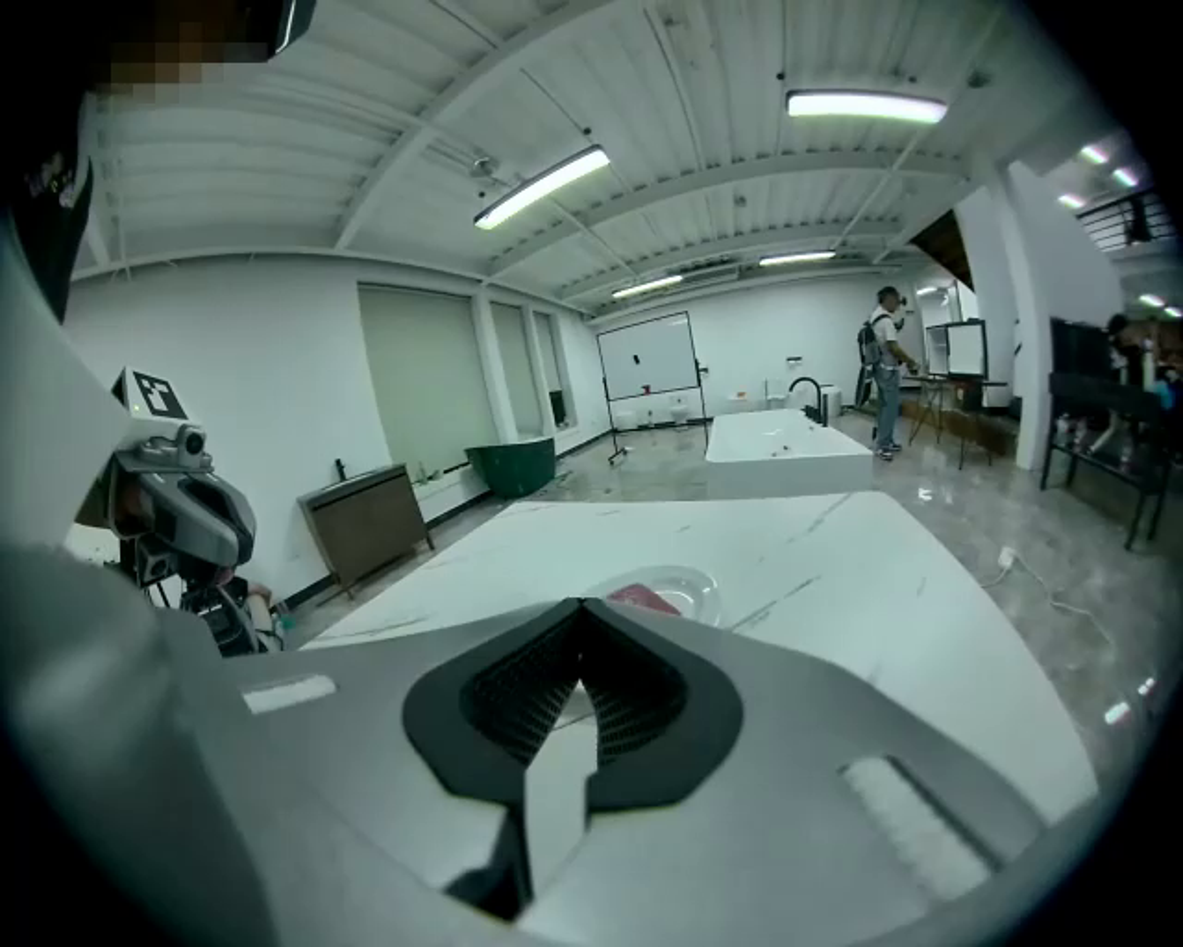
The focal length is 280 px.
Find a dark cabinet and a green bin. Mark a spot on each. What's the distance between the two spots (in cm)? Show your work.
Dark cabinet: pixel (368, 518), depth ≈ 177.2 cm
Green bin: pixel (511, 463), depth ≈ 314.5 cm
Offset in the image plane ≈ 87.8 cm
Depth offset = 314.5 − 177.2 = 137.3 cm
Straight-line distance = √(offset in the image plane² + depth offset²) = √(87.8² + 137.3²) = 163.0 cm
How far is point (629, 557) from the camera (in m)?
0.356
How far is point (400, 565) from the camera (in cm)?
200.8
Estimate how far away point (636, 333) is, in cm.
336.0
